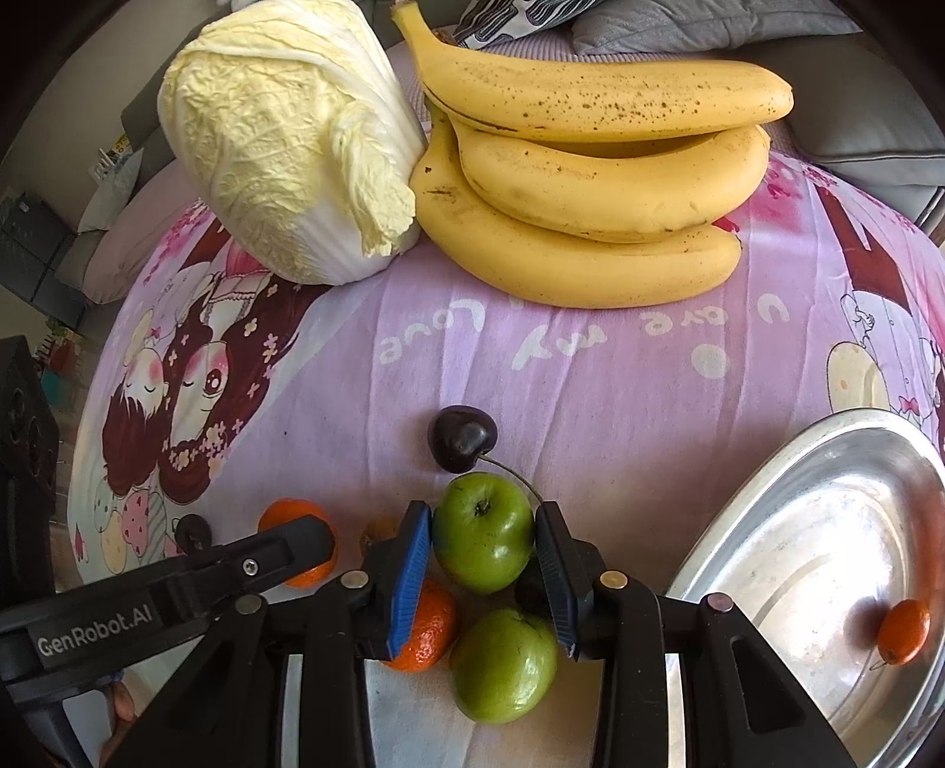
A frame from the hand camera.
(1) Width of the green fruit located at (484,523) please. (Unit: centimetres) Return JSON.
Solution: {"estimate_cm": 3.4}
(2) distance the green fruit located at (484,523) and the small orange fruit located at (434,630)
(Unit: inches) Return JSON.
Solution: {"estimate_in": 1.9}
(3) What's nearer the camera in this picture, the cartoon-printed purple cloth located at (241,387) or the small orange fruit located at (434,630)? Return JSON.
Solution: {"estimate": "small orange fruit"}
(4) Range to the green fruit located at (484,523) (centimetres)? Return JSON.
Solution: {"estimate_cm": 10.7}
